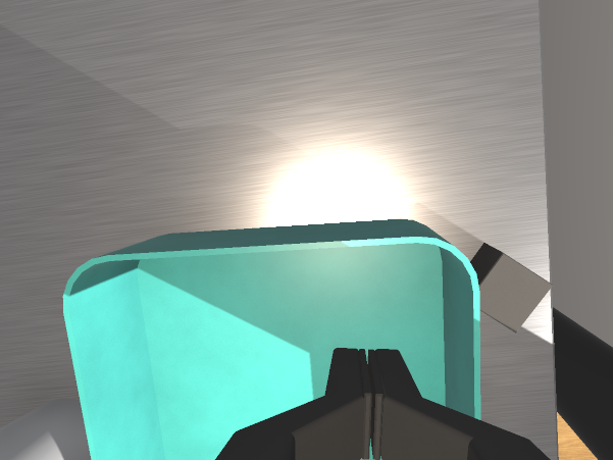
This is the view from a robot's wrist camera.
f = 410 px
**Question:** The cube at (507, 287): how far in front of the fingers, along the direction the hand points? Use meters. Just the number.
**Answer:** 0.115

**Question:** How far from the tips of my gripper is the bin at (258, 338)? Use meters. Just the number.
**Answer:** 0.173

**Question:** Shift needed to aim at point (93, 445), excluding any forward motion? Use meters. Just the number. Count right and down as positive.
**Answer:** (-0.143, 0.089)

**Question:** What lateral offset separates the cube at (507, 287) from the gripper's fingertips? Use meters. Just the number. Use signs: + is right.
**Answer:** 0.089

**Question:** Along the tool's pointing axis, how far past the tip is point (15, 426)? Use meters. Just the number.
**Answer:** 0.116

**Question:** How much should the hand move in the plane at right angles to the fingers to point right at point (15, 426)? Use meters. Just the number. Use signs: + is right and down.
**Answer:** (-0.213, 0.101)

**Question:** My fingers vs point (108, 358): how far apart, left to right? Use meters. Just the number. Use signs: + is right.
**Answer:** -0.144

